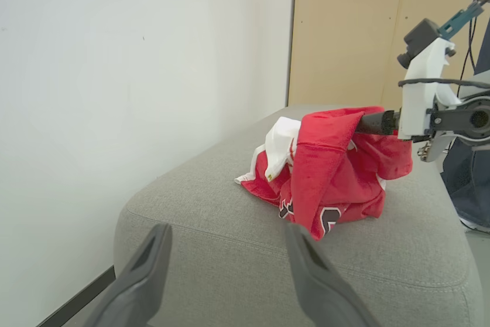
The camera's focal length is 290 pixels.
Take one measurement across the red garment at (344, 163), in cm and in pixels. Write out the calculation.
Real size ≈ 15.5 cm
Edges: (280, 216), (379, 135)
Size in pixels = sqrt((379 - 280)^2 + (216 - 135)^2) = 128 px
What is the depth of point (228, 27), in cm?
108.0
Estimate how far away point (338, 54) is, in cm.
157.0
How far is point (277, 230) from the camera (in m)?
0.38
